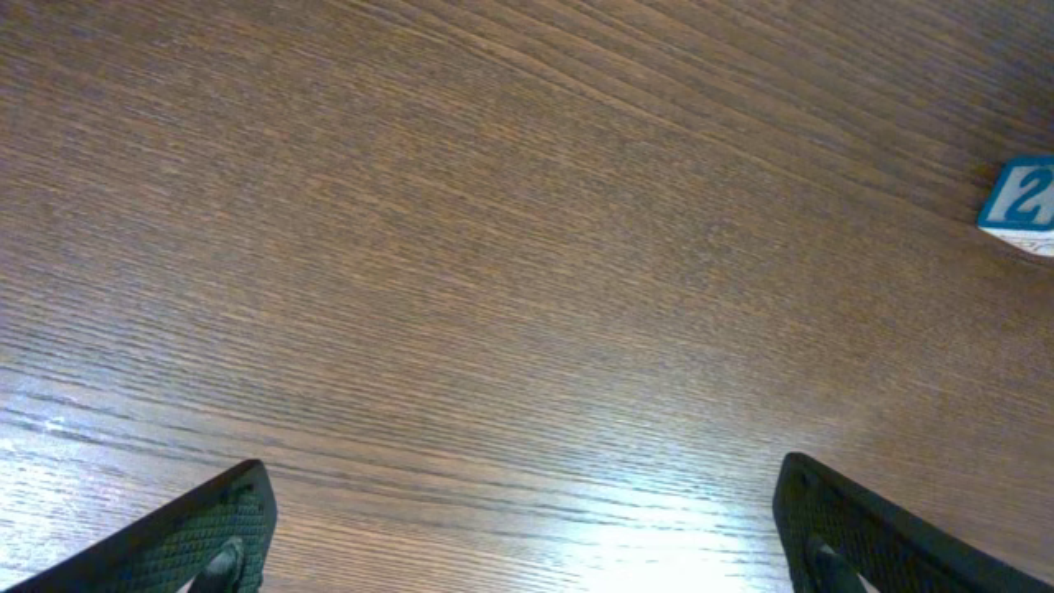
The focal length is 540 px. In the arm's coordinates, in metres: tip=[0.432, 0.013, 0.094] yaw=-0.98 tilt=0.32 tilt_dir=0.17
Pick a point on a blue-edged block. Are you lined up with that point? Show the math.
Blue-edged block: at (1015, 219)
Spot straight below the gripper: (488, 342)
Error right in the picture ≈ 0.198 m
Error up in the picture ≈ 0.047 m
Picture right, in the arm's axes = (cos(yaw), sin(yaw)) = (cos(-0.98), sin(-0.98)) = (0.557, -0.830)
Picture up, in the arm's axes = (-sin(yaw), cos(yaw)) = (0.830, 0.557)
Move = error right * picture right + error up * picture up = 0.198 * (0.557, -0.830) + 0.047 * (0.830, 0.557) = (0.149, -0.138) m
Target = tip + move = (0.432, 0.013) + (0.149, -0.138) = (0.581, -0.125) m
Length of the move = sqrt(0.149^2 + (-0.138)^2) = 0.203 m
Lined up (within 0.02 m)? 0.203 >= 0.02, so no
